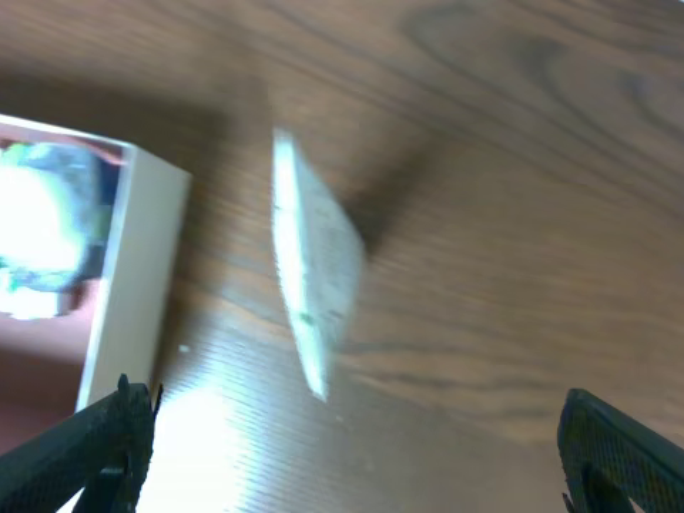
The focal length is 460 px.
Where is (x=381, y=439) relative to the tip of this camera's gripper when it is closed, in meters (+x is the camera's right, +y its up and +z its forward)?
(0.027, -0.101, 0.245)

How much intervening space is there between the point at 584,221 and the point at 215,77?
0.294 meters

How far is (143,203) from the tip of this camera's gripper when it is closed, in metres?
0.223

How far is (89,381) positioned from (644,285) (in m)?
0.377

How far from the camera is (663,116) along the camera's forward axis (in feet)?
1.104

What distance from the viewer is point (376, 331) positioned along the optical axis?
34.0cm

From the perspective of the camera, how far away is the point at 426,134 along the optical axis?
34.0cm

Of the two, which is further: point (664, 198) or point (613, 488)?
point (664, 198)

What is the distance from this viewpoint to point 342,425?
341mm

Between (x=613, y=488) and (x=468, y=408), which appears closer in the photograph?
(x=613, y=488)

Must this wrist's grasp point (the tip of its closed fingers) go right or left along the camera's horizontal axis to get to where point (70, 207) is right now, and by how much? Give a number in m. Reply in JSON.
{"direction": "left", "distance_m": 0.135}

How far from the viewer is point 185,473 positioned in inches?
13.51

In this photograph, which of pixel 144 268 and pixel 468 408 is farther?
pixel 468 408

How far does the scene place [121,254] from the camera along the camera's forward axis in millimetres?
257

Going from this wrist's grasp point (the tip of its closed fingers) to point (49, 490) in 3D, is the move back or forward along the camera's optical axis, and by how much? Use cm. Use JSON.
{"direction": "back", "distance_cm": 2.9}

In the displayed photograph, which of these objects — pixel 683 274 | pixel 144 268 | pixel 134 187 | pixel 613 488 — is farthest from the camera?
pixel 683 274

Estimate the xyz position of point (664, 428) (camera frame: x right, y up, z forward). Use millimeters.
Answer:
(242, -129, 337)

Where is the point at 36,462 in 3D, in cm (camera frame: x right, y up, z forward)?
(-4.2, -2.8, 6.4)

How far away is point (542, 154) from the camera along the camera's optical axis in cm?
33.8

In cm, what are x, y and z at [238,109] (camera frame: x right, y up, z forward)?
(-7.6, 10.9, 34.2)

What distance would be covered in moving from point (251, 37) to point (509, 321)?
28.4 centimetres

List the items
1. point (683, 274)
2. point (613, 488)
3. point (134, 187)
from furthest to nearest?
1. point (683, 274)
2. point (134, 187)
3. point (613, 488)

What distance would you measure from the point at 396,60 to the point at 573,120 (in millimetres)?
139

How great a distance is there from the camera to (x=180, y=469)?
1.126 feet

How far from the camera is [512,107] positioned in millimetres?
338

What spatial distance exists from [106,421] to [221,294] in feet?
0.878

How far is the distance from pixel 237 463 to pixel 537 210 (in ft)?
0.954
